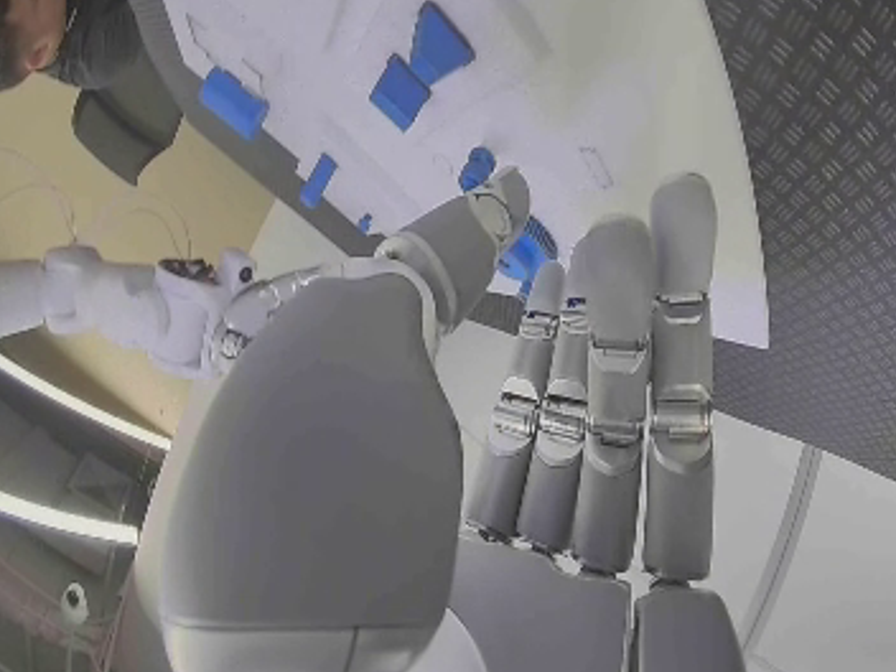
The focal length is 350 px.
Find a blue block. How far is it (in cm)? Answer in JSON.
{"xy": [398, 90], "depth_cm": 13.3}
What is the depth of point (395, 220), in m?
0.317
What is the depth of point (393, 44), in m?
0.126
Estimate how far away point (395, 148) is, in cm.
21.2
